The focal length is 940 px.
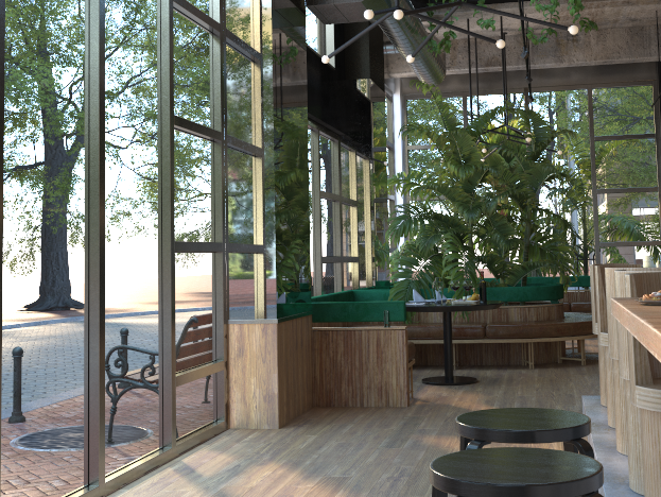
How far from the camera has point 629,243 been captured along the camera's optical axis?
1416 centimetres

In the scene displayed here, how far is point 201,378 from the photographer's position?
6.63 meters

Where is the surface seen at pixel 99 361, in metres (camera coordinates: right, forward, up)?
(-1.21, 5.04, -0.59)

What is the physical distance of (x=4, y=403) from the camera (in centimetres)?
428

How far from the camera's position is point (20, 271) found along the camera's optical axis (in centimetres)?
441

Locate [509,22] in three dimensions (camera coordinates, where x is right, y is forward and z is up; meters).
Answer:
(2.52, 13.00, 3.17)

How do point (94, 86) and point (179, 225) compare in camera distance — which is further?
point (179, 225)

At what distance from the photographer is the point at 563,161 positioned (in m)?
14.4

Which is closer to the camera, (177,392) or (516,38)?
(177,392)

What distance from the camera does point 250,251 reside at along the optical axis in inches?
273

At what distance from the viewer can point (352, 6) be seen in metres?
7.90

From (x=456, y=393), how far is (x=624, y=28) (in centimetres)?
744

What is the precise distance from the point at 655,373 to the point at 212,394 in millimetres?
3867

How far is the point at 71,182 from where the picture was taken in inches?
192

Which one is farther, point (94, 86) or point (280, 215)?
point (280, 215)

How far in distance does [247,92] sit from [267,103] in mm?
177

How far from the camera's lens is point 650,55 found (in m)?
13.3

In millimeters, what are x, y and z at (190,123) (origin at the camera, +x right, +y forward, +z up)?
(-945, 6332, 842)

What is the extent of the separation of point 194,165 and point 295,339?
1661 millimetres

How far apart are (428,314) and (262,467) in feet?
16.9

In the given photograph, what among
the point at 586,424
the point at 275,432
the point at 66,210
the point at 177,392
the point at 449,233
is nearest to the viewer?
the point at 586,424

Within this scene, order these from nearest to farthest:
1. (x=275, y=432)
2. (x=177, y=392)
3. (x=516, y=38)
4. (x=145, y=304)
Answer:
(x=145, y=304)
(x=177, y=392)
(x=275, y=432)
(x=516, y=38)

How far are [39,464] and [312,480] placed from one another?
147 centimetres
